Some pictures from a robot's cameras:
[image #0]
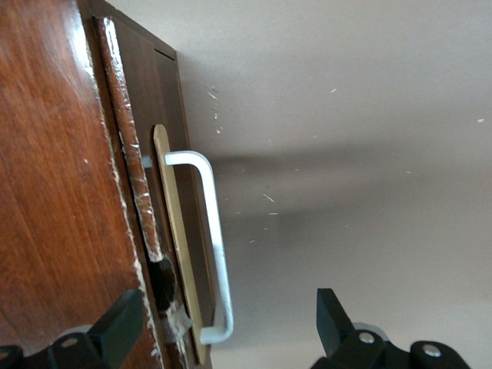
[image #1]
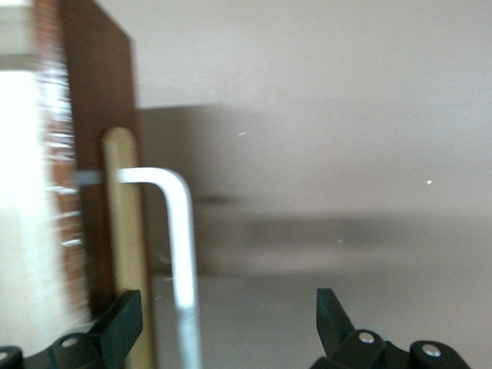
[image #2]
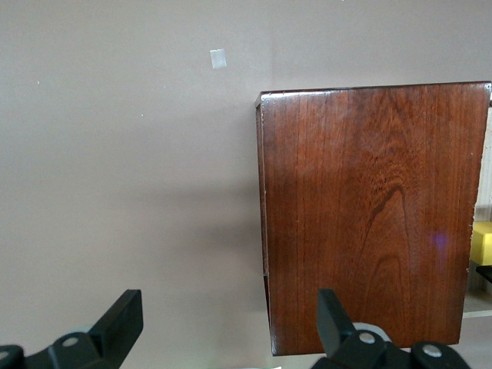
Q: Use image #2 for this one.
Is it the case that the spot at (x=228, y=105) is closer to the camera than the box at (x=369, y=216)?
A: No
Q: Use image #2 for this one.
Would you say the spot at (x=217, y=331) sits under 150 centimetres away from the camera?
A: Yes
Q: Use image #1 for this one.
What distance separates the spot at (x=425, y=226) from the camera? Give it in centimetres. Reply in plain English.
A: Estimated at 29.1 centimetres.
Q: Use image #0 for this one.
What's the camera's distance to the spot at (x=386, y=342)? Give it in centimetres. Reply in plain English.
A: Somewhere near 10.7 centimetres.
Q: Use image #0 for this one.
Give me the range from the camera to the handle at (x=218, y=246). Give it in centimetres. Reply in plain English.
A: 23.1 centimetres, roughly.
